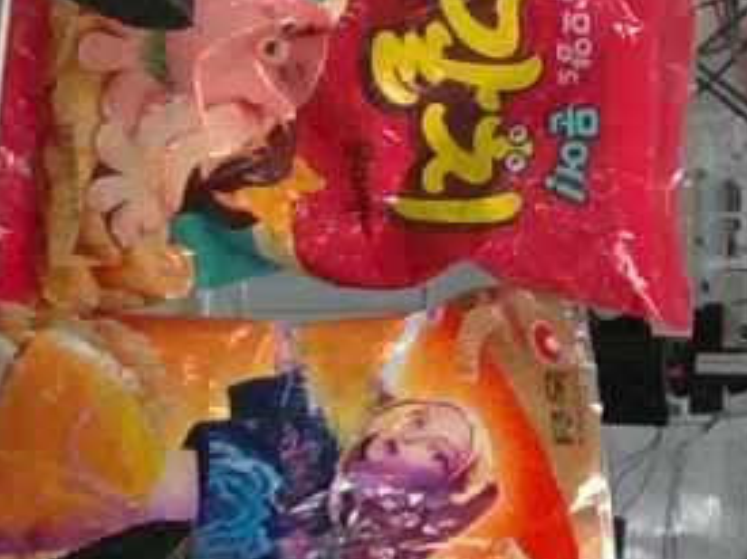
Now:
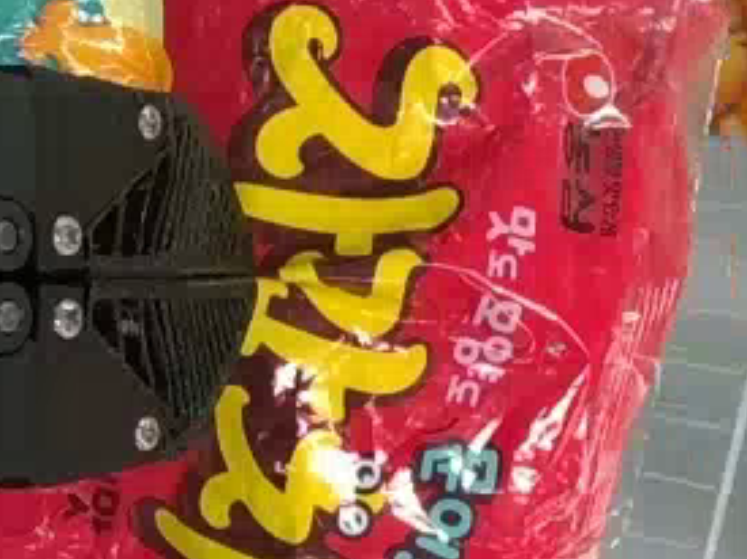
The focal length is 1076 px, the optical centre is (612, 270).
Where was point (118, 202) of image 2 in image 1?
moved
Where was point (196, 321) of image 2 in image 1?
moved
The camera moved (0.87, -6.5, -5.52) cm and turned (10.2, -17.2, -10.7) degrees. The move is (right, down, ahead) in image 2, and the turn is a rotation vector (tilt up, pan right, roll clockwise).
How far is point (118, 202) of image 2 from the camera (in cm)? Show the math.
In image 1: it moved, so can't triangulate
Estimated depth ≈ 13.9 cm
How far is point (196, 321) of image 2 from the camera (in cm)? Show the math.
In image 1: it moved, so can't triangulate
Estimated depth ≈ 15.3 cm
